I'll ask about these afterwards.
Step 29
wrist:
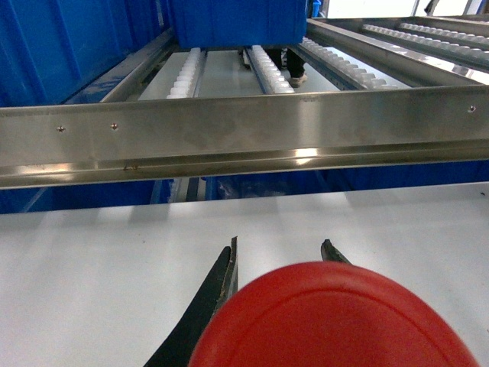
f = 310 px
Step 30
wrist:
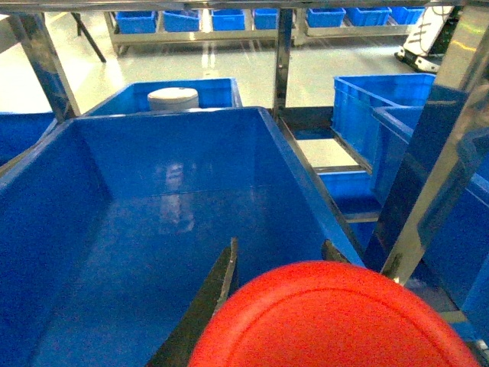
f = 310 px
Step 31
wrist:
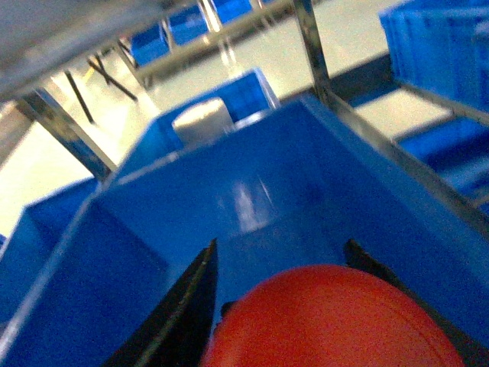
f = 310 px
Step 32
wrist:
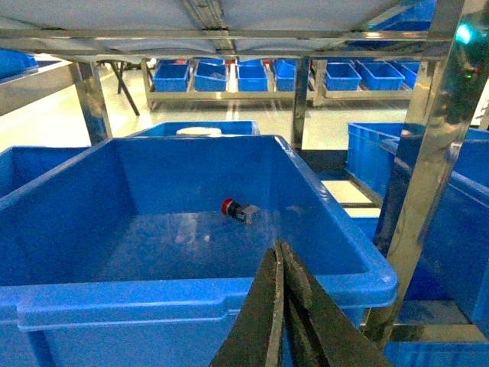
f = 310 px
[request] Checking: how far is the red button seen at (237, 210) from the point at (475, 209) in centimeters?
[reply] 39.4
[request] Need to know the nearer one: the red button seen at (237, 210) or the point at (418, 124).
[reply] point at (418, 124)
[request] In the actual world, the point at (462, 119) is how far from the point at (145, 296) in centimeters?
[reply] 28.3
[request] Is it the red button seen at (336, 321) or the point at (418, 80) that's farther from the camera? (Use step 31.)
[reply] point at (418, 80)
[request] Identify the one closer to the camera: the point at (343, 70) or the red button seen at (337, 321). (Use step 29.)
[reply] red button seen at (337, 321)
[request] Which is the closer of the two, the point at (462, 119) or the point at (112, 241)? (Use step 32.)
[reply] point at (462, 119)
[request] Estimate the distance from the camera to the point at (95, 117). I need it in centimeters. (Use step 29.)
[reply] 32.6
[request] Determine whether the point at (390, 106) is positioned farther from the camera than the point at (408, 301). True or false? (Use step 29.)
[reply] true
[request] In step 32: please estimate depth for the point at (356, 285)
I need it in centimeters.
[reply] 19.9
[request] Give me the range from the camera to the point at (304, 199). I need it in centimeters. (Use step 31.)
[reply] 47.8
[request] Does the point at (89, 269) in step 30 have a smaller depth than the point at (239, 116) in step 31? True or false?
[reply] true
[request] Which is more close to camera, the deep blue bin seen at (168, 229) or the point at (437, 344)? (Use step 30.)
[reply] point at (437, 344)
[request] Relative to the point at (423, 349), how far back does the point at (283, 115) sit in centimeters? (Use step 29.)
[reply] 28.2
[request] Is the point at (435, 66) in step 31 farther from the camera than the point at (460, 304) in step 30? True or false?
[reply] true
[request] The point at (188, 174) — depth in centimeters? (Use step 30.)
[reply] 61.2
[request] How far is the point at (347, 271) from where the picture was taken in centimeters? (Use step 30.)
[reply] 8.2
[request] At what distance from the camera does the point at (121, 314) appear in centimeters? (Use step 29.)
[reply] 33.6
